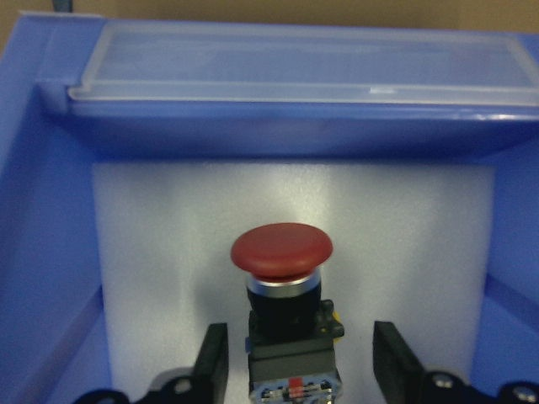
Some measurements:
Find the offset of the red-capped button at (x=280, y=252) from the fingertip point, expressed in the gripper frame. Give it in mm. 8 mm to the left; 41 mm up; 12 mm back.
